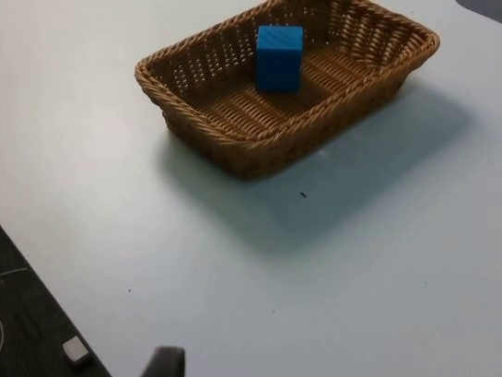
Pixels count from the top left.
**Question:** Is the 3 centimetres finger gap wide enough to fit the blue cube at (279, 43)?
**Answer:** No.

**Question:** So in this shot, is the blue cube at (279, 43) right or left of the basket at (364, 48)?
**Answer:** Left.

